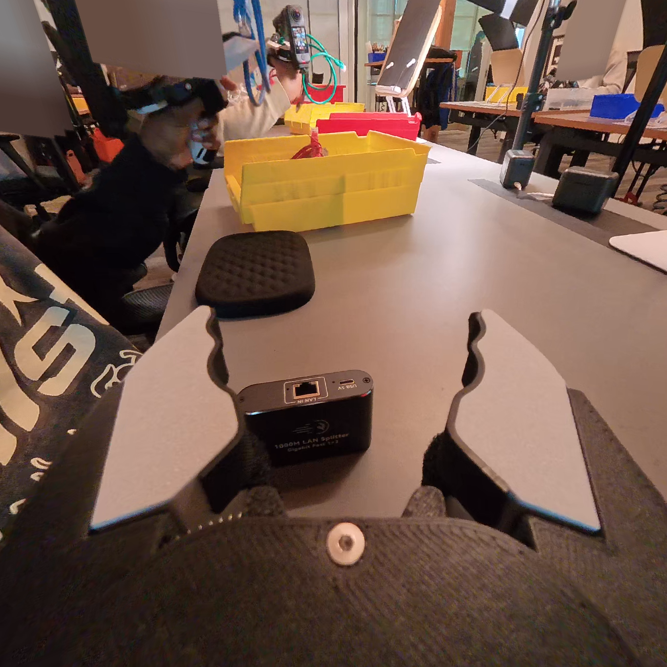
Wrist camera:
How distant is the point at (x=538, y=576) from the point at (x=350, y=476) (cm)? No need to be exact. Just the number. 16
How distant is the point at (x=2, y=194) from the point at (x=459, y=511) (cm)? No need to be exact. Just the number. 264
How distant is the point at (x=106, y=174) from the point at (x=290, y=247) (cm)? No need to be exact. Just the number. 24
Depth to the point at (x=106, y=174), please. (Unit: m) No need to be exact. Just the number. 0.40
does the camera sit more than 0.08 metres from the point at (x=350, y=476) yes
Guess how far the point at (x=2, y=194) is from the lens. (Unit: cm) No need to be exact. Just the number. 181
